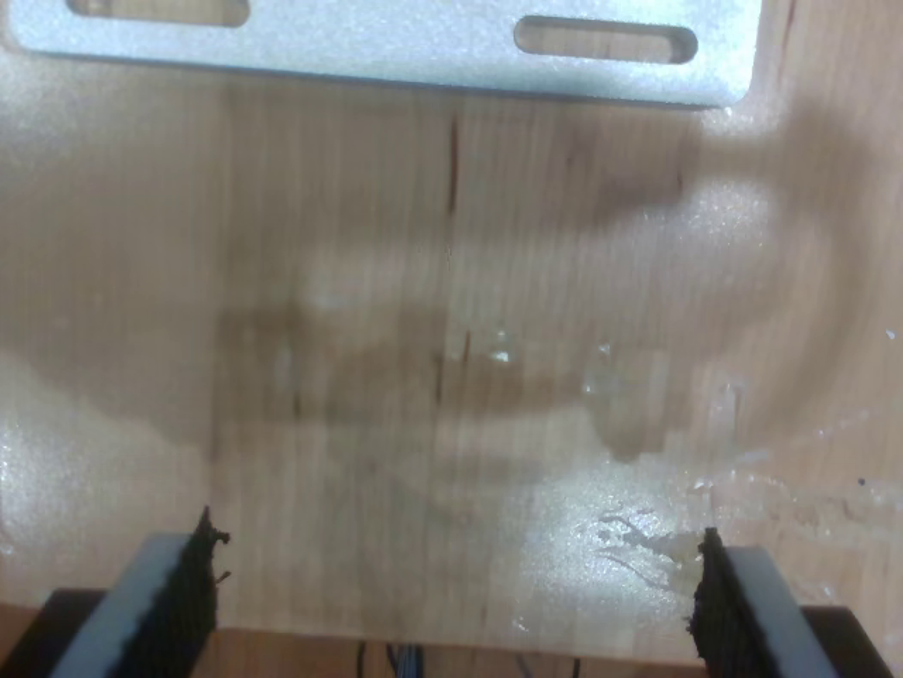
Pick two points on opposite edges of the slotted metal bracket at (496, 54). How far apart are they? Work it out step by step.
True size ≈ 12.2 cm
Edges: (45, 54), (755, 54)
Size in the image = 755 − 45 = 710 px
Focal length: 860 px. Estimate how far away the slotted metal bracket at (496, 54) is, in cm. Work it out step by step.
Depth = focal length × true size ÷ size in the image = 860 × 12.2 ÷ 710 = 14.8 cm
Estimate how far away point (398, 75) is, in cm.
15.0
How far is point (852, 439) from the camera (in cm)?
16.9
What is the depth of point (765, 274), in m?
0.161
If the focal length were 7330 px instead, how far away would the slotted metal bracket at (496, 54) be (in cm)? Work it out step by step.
Depth = focal length × true size ÷ size in the image = 7330 × 12.2 ÷ 710 = 126.0 cm
